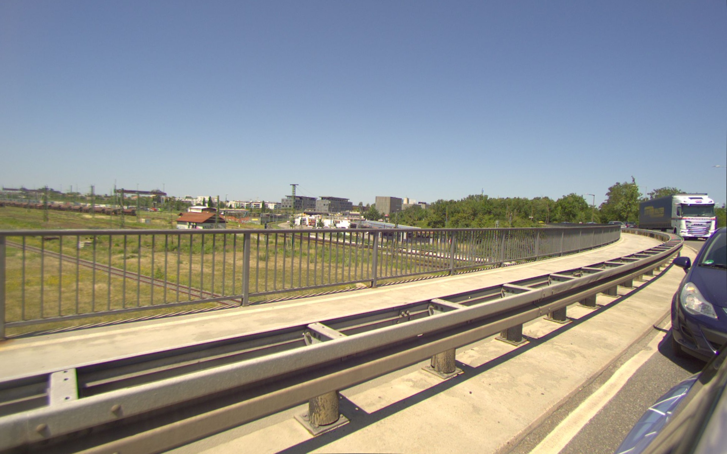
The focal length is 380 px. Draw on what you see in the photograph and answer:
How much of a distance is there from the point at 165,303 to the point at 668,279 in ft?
122

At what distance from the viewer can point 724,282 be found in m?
3.76

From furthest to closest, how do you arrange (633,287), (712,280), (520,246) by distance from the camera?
(520,246), (633,287), (712,280)

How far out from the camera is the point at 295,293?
4187 centimetres

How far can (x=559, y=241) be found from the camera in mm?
12596

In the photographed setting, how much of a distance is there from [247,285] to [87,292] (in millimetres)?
15756

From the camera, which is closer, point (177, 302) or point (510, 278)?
point (510, 278)

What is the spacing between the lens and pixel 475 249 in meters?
8.68

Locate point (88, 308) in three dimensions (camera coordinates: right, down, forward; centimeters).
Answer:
(-2369, 723, 3297)

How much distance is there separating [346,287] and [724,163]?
5005cm

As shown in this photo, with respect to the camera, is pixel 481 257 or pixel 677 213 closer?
pixel 481 257

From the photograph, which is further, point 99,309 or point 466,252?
point 99,309

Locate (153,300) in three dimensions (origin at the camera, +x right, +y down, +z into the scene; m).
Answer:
(-19.80, 7.24, 36.18)

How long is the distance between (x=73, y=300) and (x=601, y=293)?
4212cm

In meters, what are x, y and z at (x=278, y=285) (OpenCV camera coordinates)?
(-9.52, 7.27, 44.95)

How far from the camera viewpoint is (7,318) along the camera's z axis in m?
29.3

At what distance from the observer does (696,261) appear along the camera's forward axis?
175 inches

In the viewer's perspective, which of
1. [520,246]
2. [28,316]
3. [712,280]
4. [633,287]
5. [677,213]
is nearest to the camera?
[712,280]

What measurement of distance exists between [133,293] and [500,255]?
40.1 metres

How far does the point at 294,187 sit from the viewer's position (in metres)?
76.2

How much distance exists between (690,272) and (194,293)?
44496 mm

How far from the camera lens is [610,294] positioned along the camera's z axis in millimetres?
6803

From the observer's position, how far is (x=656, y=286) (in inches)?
315
